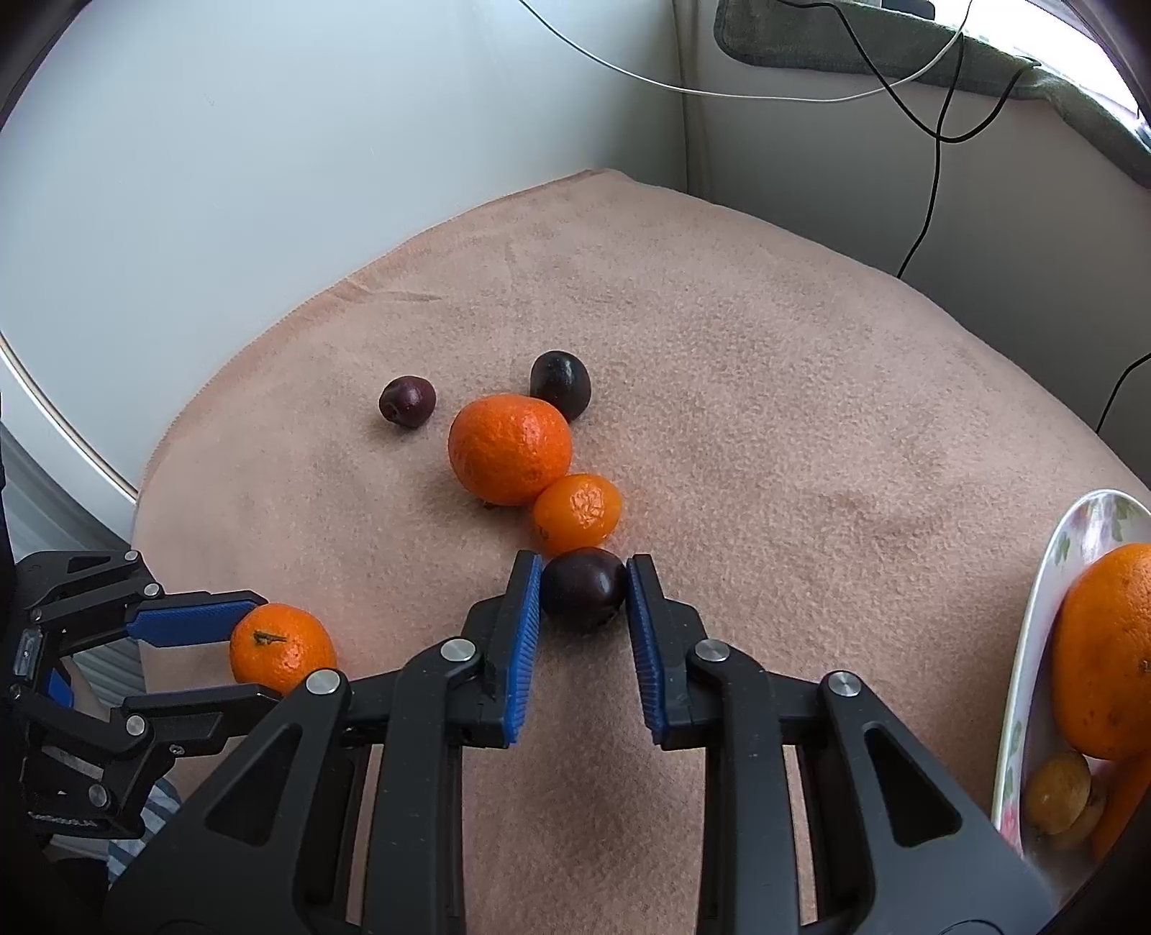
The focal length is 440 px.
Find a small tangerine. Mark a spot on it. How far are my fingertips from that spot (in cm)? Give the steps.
Where the fingertips would meet: pixel (581, 576), depth ≈ 12.9 cm
Small tangerine: pixel (578, 513), depth ≈ 12.9 cm
Forward = object depth - fingertip depth = 12.9 - 12.9 = 0.0 cm
Right of the fingertips ≈ -0.1 cm
Down from the fingertips ≈ -1.9 cm
Straight-line distance = √(forward² + right² + down²) = √(0.0² + (-0.1)² + (-1.9)²) = 1.9 cm
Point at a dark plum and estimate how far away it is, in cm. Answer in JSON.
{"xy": [583, 588], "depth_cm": 10.9}
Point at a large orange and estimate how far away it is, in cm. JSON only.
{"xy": [509, 448], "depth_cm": 13.2}
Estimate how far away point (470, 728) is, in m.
0.064
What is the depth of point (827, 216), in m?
0.316
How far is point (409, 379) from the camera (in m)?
0.173
